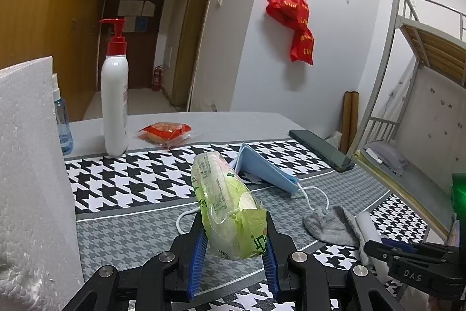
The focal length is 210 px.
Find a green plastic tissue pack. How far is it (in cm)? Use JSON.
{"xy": [233, 220], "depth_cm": 10.0}
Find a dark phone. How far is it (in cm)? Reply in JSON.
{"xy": [317, 145], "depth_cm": 43.8}
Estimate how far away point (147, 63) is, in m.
3.13
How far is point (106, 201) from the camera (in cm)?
20.3
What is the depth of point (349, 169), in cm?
39.3
